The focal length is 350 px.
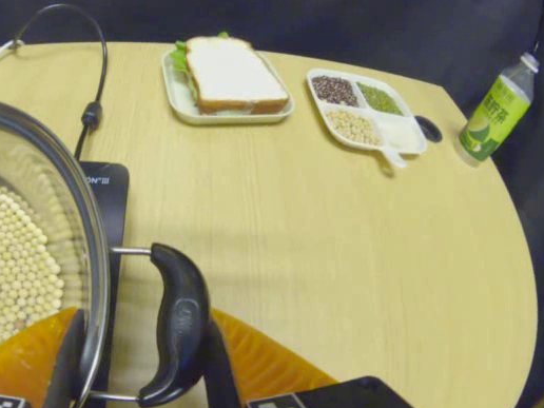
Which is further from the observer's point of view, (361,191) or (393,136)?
(393,136)

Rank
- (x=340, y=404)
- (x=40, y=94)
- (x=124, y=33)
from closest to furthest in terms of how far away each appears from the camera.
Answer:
(x=340, y=404) < (x=40, y=94) < (x=124, y=33)

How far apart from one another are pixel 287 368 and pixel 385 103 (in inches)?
18.26

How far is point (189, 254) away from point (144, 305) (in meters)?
0.06

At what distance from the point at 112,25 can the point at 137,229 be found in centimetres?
45.5

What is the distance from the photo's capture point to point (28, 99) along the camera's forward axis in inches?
12.30

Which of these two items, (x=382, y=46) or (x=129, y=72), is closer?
(x=129, y=72)

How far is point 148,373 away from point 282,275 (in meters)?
0.14

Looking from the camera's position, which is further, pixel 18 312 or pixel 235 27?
pixel 235 27

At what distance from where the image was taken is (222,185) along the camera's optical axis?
1.077ft

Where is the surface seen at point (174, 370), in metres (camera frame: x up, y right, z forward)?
(-0.072, -0.030, 0.111)

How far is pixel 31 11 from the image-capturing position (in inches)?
15.03

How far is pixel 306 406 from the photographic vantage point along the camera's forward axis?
0.08 m

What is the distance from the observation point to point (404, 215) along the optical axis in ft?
1.23

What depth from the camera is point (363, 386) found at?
0.280 ft

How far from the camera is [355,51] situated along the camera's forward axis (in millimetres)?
659

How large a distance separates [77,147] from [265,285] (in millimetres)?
233

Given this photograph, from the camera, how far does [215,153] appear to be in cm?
34.9

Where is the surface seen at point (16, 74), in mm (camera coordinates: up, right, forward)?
(207, -331, 332)

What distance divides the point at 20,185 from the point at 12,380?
0.15 metres

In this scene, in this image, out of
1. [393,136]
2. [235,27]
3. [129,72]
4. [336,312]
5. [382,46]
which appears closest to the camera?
[336,312]

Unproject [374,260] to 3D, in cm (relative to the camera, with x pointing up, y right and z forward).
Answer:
(-6.3, 10.8, 33.0)

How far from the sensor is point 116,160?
30.6 centimetres
